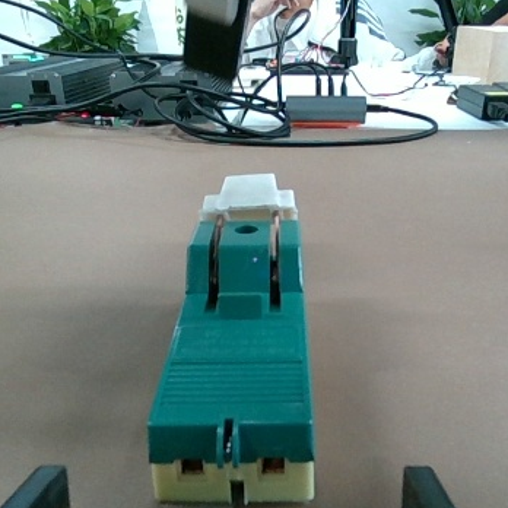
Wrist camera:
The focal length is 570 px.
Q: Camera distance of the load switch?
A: 16.0 cm
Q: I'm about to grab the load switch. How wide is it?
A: 4.1 cm
